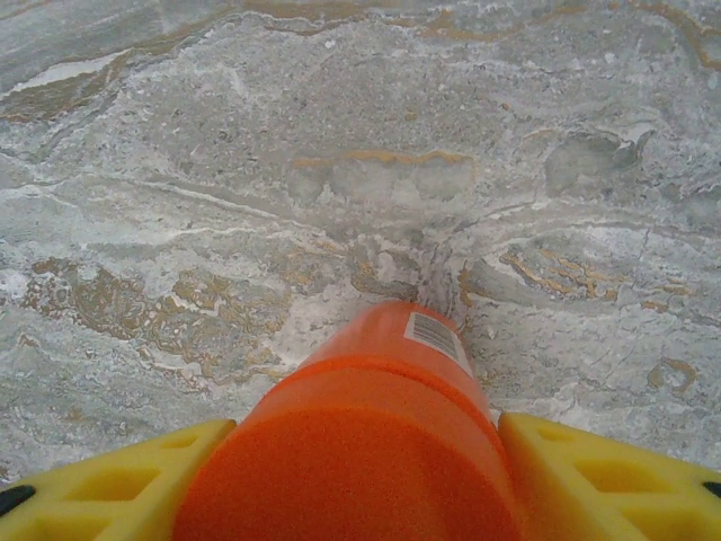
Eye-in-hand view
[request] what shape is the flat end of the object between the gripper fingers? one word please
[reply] round
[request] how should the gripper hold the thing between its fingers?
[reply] squeeze gently from both sides
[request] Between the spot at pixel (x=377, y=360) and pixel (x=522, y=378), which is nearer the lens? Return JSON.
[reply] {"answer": "spot at pixel (x=377, y=360)"}
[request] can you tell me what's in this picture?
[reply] a yellow gripper is around an orange, rounded container-like object with a barcode sticker, over a grey and tan stone-patterned surface.
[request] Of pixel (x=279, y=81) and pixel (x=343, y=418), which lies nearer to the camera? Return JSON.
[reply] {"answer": "pixel (x=343, y=418)"}
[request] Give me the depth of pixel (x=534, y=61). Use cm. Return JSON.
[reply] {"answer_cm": 15.2}
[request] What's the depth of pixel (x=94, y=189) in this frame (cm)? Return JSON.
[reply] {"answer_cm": 18.5}
